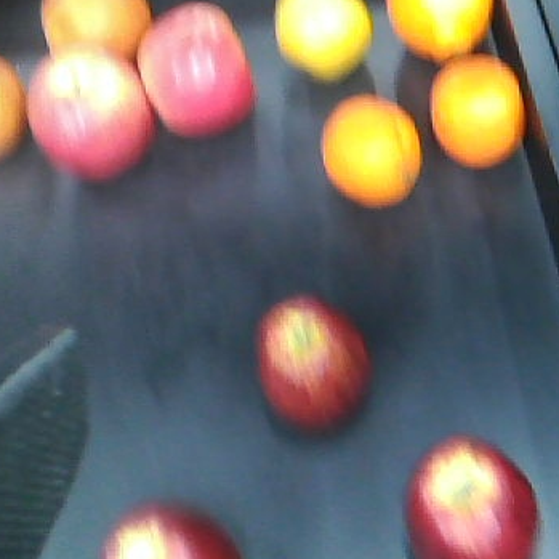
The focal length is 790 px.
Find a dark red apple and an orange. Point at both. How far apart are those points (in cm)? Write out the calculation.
Dark red apple: at (473, 510), depth ≈ 40.2 cm
Orange: at (369, 136), depth ≈ 57.8 cm
Offset across the image ≈ 20.5 cm
Depth offset = 57.8 - 40.2 = 17.6 cm
Straight-line distance = sqrt(offset across the image^2 + depth offset^2) = sqrt(20.5^2 + 17.6^2) = 27.0 cm
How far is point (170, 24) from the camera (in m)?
0.642
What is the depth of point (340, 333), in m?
0.477
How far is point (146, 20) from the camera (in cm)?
70.5
